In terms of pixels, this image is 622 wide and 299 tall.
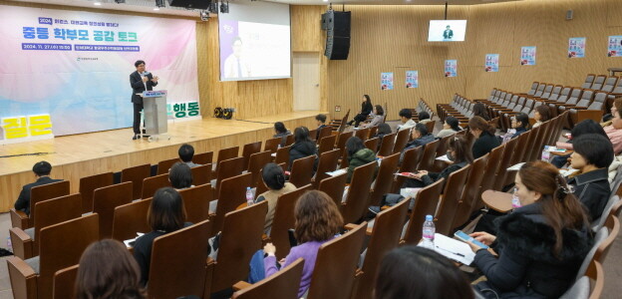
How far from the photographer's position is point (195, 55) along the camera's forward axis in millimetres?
11625

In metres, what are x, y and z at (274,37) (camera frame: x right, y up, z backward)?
(-0.96, 2.95, -12.27)

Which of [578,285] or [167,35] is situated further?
[167,35]

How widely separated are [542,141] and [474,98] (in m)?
9.26

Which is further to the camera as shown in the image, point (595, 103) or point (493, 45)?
point (493, 45)

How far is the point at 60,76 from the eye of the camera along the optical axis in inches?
361

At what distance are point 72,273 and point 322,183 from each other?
2.00 metres

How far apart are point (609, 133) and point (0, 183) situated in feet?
24.7

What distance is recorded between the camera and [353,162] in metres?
4.81

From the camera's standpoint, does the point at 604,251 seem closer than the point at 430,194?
Yes

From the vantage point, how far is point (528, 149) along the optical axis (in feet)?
19.7

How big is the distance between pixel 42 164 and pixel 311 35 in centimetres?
914

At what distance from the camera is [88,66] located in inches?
376

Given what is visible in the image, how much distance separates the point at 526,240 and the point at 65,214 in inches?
138

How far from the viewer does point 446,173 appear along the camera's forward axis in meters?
4.21

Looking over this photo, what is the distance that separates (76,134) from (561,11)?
42.8ft

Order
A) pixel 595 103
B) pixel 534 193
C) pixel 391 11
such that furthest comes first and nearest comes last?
pixel 391 11, pixel 595 103, pixel 534 193

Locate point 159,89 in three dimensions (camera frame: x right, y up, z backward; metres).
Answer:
(-3.49, 1.39, -10.77)

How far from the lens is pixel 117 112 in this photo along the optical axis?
33.4ft

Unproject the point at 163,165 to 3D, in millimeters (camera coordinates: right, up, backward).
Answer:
(-1829, -205, -5805)

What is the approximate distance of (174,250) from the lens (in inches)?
103

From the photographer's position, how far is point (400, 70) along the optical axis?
14.9 meters

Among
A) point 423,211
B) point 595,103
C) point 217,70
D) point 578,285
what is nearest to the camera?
point 578,285
